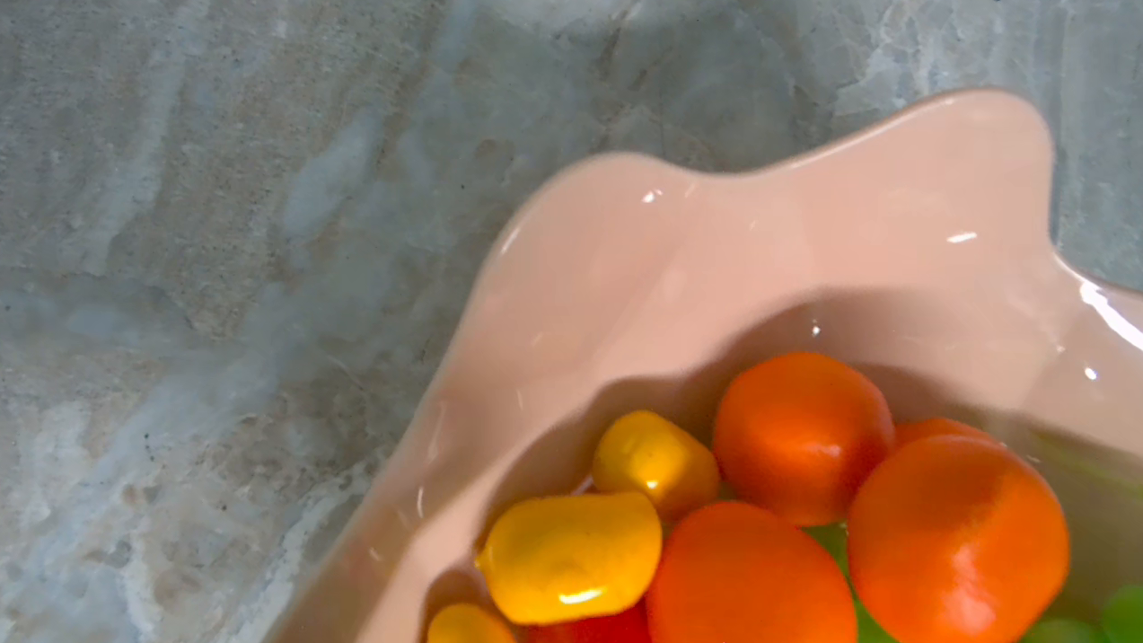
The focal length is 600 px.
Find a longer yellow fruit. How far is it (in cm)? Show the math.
Location: (570, 554)
Endpoints: (478, 566), (660, 550)
Size in pixels = sqrt((660 - 478)**2 + (566 - 550)**2) = 183 px
Actual size ~ 4.0 cm
Distance from the camera = focal length * actual size / size in pixels = 600 * 4.0 / 183 = 13.1 cm
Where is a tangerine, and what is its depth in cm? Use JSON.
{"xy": [750, 606], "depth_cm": 12.4}
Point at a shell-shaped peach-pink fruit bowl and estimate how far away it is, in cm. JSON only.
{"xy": [875, 251], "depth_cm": 14.6}
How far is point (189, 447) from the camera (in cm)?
15.2
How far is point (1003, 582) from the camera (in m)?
0.117
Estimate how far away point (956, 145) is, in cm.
12.5
